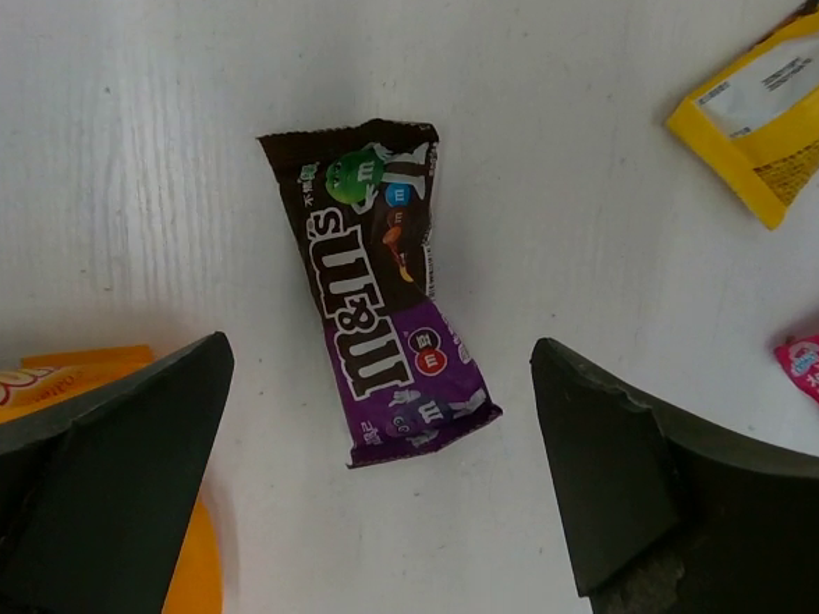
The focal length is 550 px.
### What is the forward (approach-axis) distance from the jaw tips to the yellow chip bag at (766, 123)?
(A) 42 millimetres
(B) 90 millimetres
B

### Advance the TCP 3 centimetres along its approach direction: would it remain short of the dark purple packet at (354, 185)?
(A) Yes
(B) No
A

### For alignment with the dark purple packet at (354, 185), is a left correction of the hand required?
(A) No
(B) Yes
B

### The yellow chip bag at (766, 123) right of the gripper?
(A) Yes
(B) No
A

